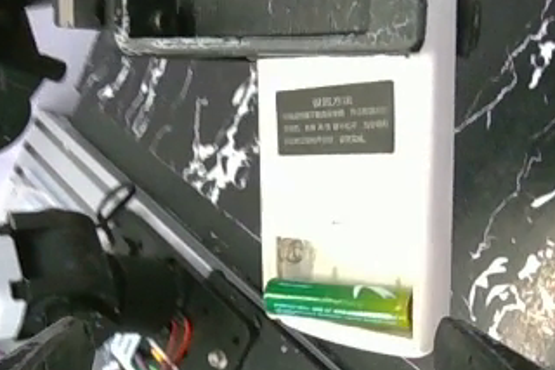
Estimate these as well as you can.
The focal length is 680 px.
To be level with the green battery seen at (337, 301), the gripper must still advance 0.02 m.
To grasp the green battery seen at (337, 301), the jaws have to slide right.
